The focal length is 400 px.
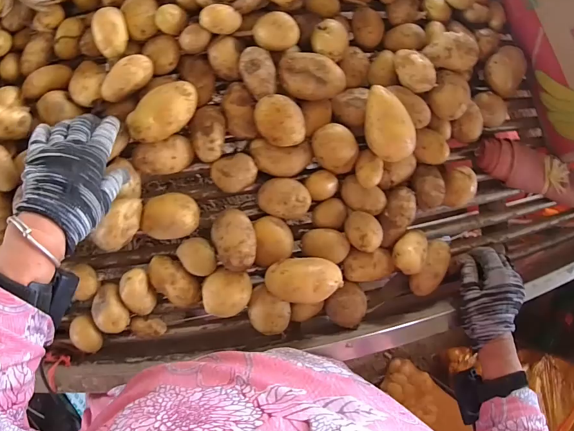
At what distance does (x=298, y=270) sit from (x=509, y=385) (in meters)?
0.278

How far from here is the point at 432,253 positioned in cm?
44.4

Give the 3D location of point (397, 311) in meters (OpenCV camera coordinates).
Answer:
(0.135, 0.115, 0.456)

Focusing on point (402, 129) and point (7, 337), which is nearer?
point (7, 337)

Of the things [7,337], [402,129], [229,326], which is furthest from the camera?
[229,326]

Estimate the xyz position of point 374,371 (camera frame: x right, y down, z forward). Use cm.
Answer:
(32.9, 56.3, 133.3)

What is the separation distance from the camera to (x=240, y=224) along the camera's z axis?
15.69 inches

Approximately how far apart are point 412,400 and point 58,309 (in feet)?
4.194

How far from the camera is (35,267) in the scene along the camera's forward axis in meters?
0.265

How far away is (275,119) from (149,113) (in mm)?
125

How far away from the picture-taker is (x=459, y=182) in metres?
0.442

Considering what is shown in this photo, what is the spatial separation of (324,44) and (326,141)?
0.109 metres

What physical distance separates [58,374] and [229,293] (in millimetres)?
217

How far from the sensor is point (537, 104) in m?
0.499

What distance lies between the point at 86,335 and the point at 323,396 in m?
0.282

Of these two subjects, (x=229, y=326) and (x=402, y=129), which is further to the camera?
(x=229, y=326)

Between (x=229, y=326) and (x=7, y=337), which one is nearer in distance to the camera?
(x=7, y=337)

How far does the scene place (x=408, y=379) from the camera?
123.6 cm

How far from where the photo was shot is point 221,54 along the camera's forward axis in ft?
1.285

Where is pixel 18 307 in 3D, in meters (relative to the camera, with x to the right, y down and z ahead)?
(-0.204, 0.076, 0.248)

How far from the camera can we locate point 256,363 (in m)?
0.297

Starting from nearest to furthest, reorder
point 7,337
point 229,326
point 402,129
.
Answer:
point 7,337
point 402,129
point 229,326

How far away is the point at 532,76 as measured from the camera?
0.489 meters
